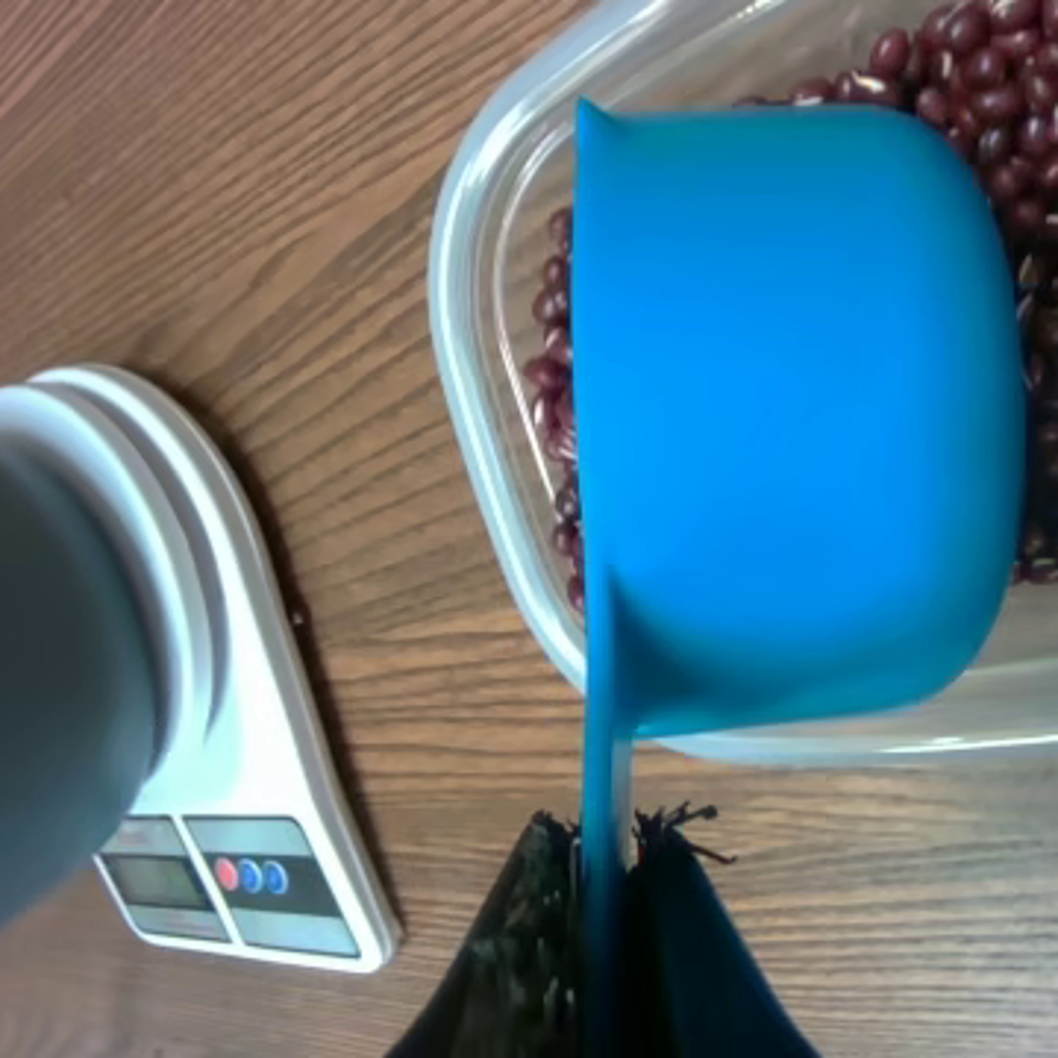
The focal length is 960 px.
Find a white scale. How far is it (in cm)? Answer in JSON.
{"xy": [236, 865], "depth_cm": 33.1}
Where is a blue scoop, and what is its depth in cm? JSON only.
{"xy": [797, 368], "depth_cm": 10.2}
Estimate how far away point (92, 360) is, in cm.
34.2
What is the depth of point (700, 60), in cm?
14.1
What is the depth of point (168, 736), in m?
0.296
